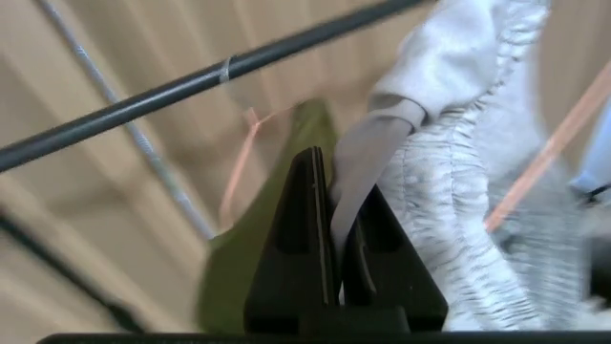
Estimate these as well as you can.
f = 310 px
distance camera to the surface at x=160, y=78: 0.44 metres.
